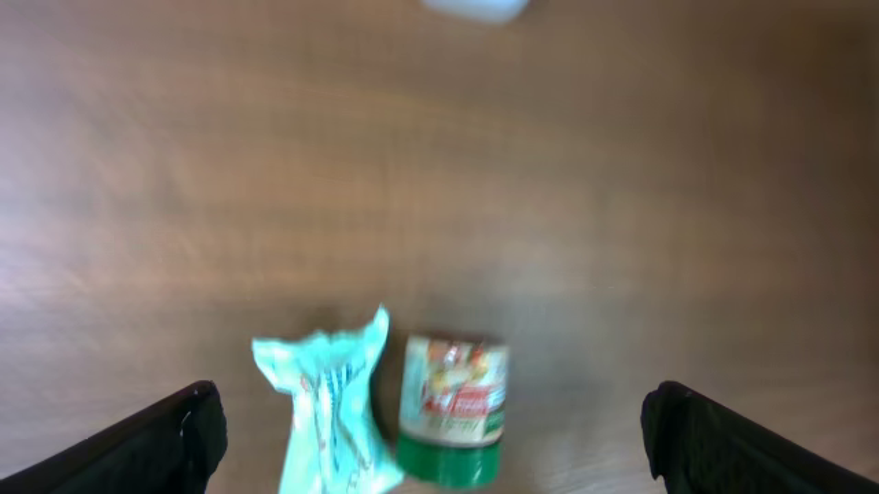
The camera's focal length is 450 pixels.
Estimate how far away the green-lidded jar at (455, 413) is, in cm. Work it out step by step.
Physical size ≈ 6.5 cm
Endpoints: (401, 409), (503, 417)
Apparent size = √((503 − 401)² + (417 − 409)²) = 102 px
Distance = focal length × physical size / apparent size = 450 × 6.5 / 102 = 28.7 cm
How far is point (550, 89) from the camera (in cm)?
40.8
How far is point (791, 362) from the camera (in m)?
0.53
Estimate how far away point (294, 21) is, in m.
0.31
